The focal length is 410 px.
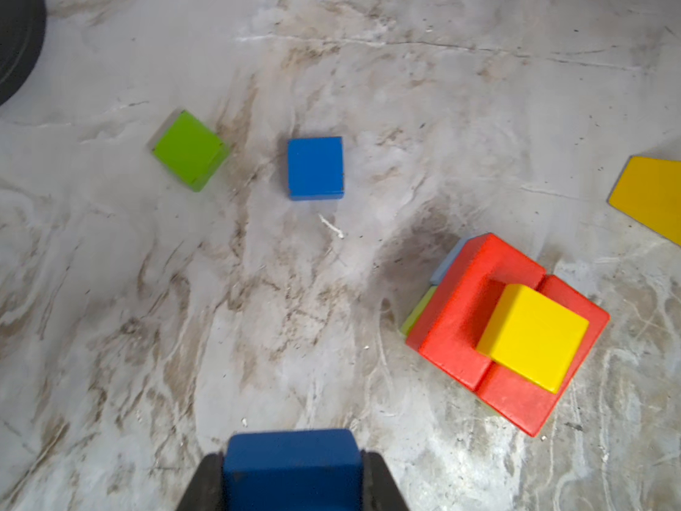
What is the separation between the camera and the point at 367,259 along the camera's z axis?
23.3cm

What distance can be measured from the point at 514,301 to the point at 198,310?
0.16m

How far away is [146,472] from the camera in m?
0.22

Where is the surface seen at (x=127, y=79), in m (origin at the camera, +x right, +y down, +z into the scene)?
(-0.128, -0.098, 0.233)

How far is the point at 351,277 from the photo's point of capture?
0.760ft

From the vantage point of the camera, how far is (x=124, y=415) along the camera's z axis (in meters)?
0.22

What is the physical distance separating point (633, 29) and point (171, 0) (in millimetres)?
266

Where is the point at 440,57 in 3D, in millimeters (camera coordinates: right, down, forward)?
(56, -106, 242)

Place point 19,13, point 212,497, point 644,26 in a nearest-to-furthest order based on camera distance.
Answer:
point 212,497, point 19,13, point 644,26

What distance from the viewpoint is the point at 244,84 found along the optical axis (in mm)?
236

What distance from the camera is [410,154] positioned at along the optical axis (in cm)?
23.7

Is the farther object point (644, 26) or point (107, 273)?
point (644, 26)

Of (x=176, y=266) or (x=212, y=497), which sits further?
(x=176, y=266)

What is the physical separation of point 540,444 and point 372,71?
0.689 feet

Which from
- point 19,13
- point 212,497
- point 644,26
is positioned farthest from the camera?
point 644,26

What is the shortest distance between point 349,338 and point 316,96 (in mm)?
130

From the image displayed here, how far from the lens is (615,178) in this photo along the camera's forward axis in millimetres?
242

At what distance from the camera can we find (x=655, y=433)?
23.4 cm

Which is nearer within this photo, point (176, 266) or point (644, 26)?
point (176, 266)

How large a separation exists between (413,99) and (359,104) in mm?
31

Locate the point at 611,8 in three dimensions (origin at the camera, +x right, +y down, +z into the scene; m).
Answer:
(0.151, -0.131, 0.248)

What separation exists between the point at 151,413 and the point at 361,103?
20.1 centimetres

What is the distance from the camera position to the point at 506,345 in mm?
171
